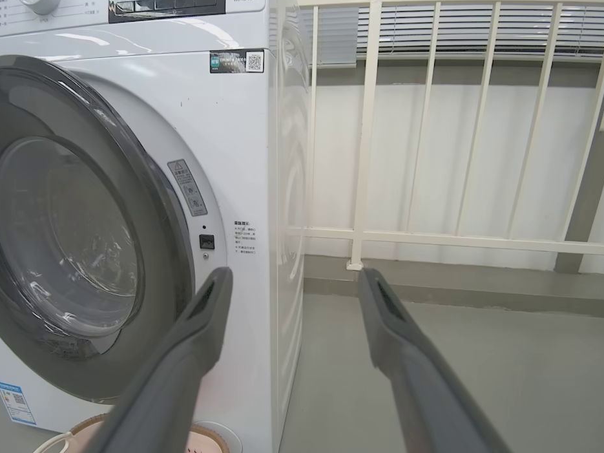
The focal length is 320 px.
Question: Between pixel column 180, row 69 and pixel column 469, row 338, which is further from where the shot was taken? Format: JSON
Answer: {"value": "pixel column 469, row 338"}

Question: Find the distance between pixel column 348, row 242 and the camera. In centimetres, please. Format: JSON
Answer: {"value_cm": 133.3}

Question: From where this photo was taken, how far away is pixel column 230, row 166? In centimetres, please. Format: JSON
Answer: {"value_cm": 40.3}

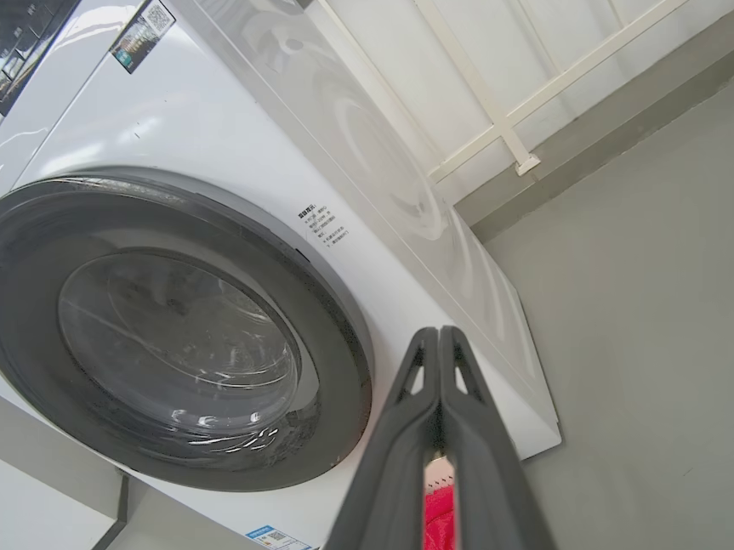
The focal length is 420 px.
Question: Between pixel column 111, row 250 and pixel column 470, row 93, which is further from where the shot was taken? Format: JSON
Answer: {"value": "pixel column 470, row 93"}

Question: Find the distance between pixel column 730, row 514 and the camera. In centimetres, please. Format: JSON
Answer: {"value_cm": 36.5}

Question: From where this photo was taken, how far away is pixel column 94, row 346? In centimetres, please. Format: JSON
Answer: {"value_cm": 59.7}

